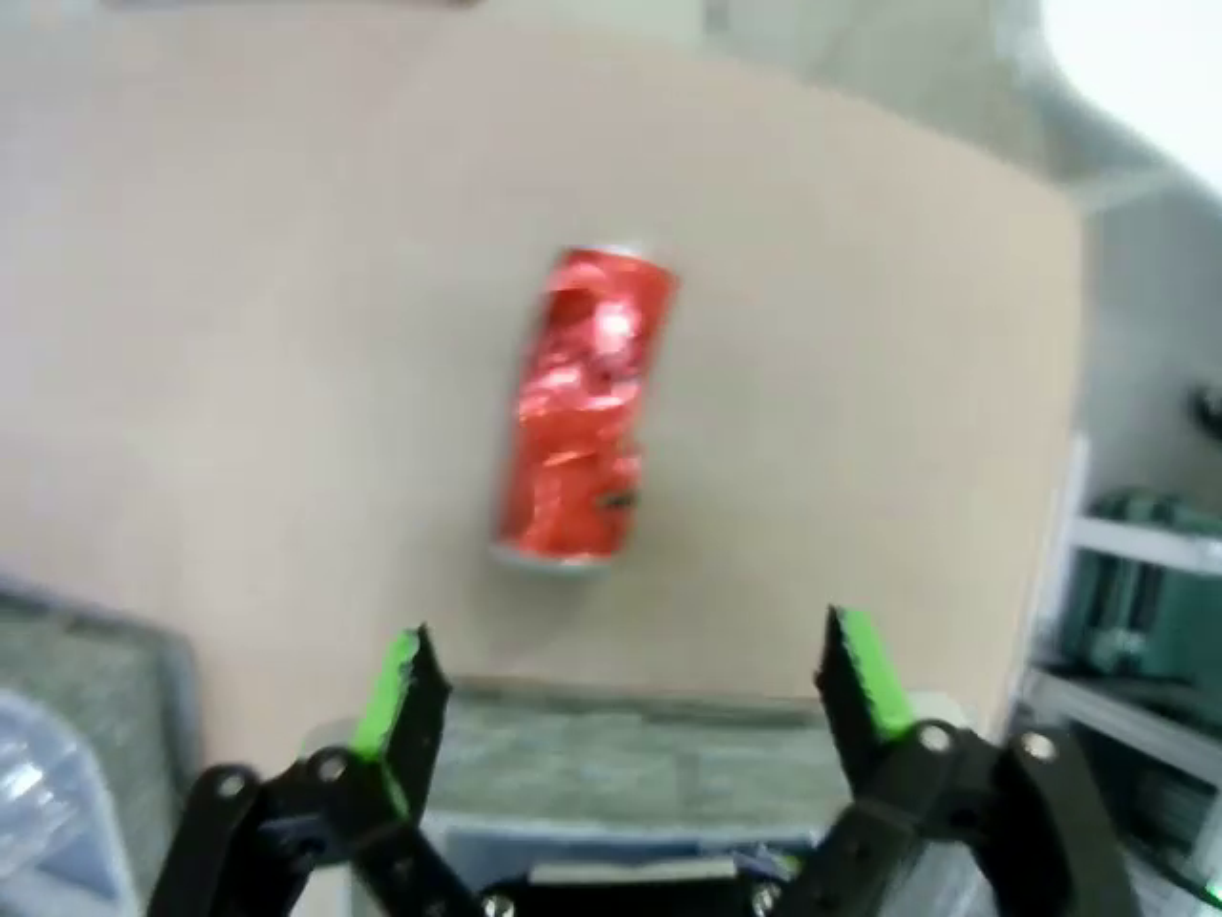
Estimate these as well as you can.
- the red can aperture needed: 50 mm
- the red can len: 131 mm
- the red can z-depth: 268 mm
